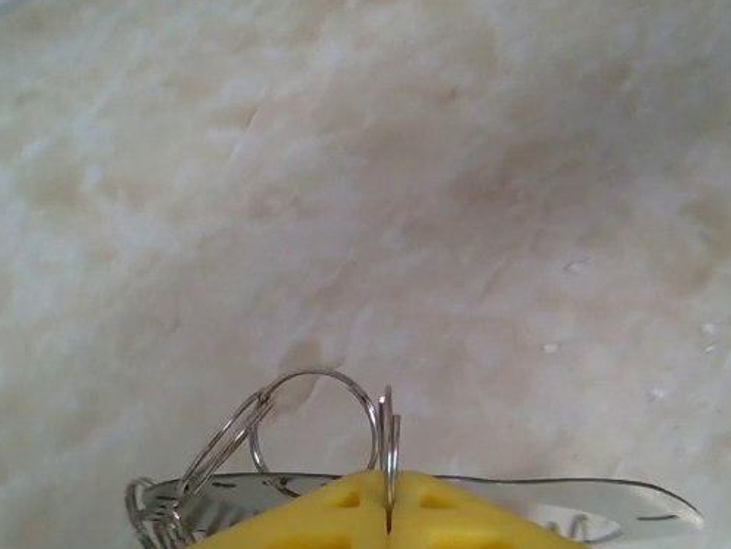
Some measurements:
Checking: how far is the point at (689, 217) from my camera right now (cm)? Roughly is fine.
32
Which one's further back, the point at (302, 103) or the point at (297, 308)?
point at (302, 103)
how far away is the point at (246, 455) from the camera in this shot
(Unit: cm) Roughly is fine.
28
Tell me which of the point at (290, 181) and the point at (574, 367) is more distant from the lens.
point at (290, 181)
If I'm looking through this camera, how far away is the point at (5, 381) (cm)? Roughly is fine.
31
How far apart, point to point, are the point at (689, 217) and the point at (297, 308) (cm)? Roughly is fine.
23
